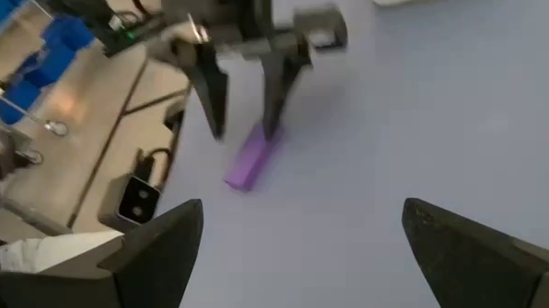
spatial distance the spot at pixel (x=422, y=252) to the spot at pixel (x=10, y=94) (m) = 3.20
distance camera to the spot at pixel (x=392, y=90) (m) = 0.26
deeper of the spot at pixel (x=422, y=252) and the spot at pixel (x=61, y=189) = spot at pixel (x=61, y=189)
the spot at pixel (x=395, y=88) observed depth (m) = 0.26
